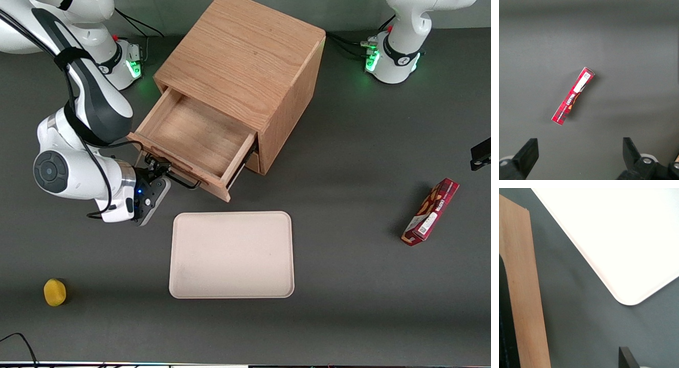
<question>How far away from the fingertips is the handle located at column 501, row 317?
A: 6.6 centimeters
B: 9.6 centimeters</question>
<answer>A: 6.6 centimeters</answer>
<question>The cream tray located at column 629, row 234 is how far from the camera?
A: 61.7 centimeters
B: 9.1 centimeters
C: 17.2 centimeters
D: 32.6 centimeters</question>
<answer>D: 32.6 centimeters</answer>
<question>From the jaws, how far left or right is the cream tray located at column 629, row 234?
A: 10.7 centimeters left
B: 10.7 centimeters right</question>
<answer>B: 10.7 centimeters right</answer>
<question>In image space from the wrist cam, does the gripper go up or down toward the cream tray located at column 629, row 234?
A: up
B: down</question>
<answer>A: up</answer>
